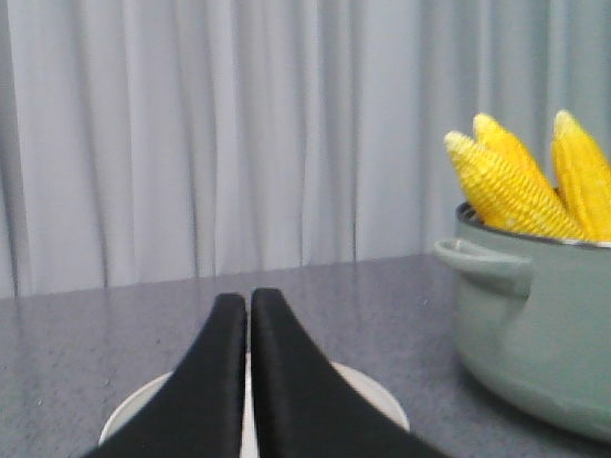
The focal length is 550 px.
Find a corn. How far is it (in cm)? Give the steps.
Pixel: (508, 201)
Edge pixels: (490, 225), (524, 172)
Apparent size = sqrt((524 - 490)**2 + (225 - 172)**2) = 63 px
True size ~ 4.6 cm
Depth = focal length * true size / apparent size = 550 * 4.6 / 63 = 40.2 cm
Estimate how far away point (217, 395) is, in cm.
7.8
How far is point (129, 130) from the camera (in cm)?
77.5
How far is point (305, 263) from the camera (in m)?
0.831
